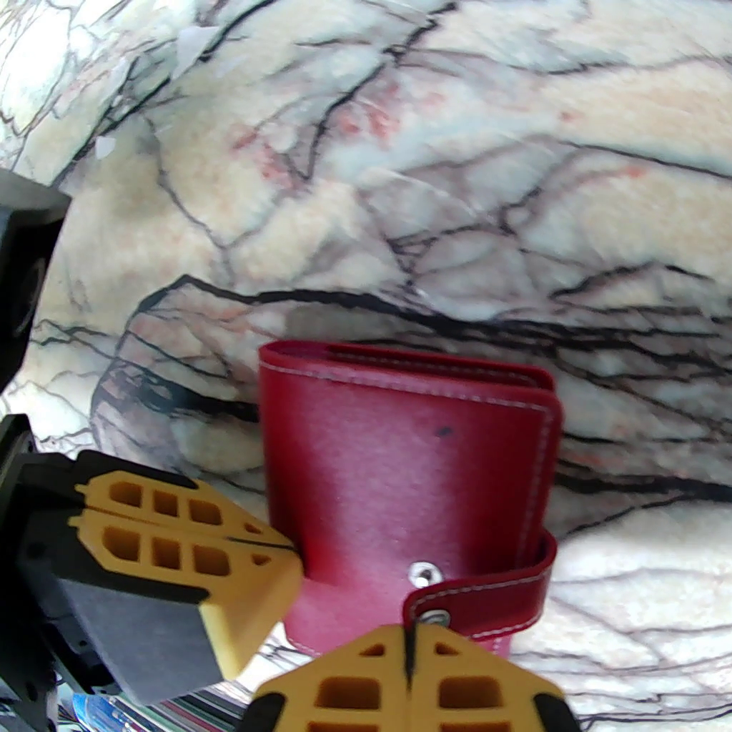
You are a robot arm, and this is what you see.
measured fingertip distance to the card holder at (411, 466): 1.3 in
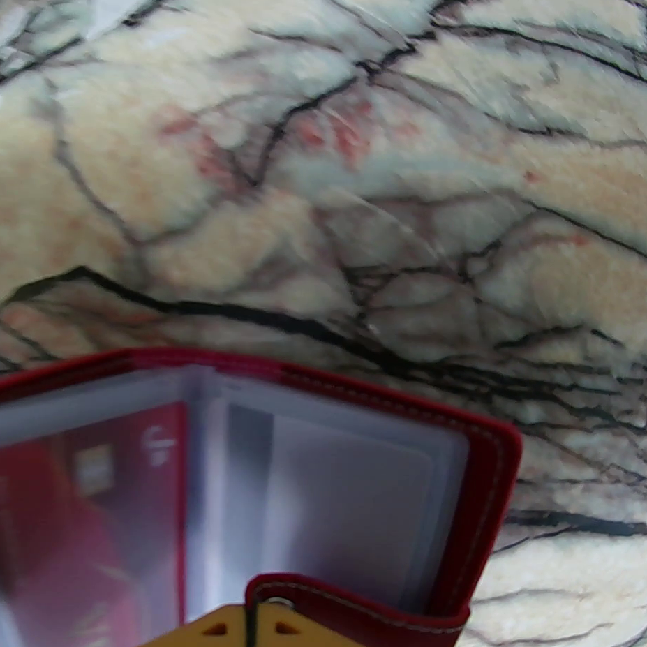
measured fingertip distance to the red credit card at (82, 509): 1.7 in
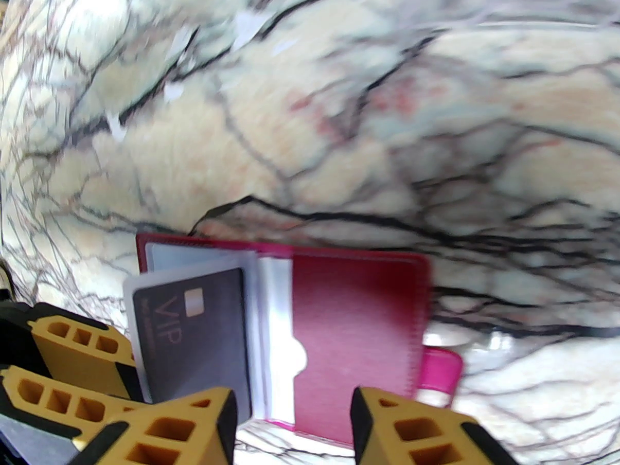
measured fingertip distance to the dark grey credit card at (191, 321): 2.4 in
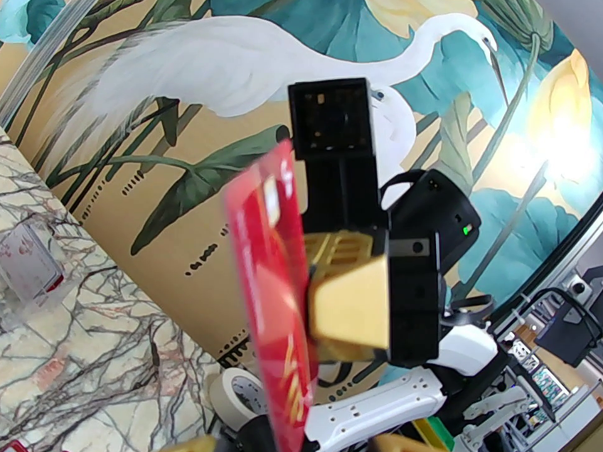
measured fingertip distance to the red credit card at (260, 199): 2.2 in
